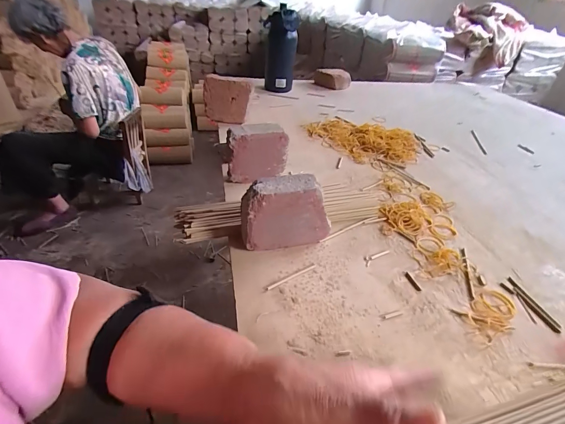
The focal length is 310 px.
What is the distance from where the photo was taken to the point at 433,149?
0.817 m

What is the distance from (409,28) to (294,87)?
1.720m

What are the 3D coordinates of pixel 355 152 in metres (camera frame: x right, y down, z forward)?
(0.176, -0.144, 0.749)

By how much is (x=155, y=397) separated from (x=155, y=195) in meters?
1.713

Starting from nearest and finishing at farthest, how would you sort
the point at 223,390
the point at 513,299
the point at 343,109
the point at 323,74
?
the point at 223,390 < the point at 513,299 < the point at 343,109 < the point at 323,74

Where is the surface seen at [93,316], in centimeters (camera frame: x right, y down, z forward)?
(-15.4, 8.5, 25.4)

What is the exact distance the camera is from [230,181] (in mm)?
582

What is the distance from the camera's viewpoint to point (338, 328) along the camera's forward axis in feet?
1.166

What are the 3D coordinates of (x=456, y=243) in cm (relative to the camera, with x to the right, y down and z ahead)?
(27.6, 5.0, 49.4)

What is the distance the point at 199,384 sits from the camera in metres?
0.210

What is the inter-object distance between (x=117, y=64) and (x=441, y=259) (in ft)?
5.081

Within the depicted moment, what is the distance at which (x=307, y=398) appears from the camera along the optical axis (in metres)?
0.178

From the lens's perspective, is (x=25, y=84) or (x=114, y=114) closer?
(x=114, y=114)

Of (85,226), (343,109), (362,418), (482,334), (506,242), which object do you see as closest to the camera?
(362,418)

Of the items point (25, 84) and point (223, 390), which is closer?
point (223, 390)

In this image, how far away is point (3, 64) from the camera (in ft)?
5.059

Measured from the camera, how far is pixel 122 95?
141.4 cm

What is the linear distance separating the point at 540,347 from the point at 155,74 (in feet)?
8.850

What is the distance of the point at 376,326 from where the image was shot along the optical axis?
1.185ft

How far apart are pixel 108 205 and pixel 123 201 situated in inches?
2.98

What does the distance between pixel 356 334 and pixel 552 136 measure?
3.173 ft

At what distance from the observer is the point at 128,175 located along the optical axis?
5.285ft

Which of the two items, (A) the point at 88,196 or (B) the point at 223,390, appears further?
(A) the point at 88,196
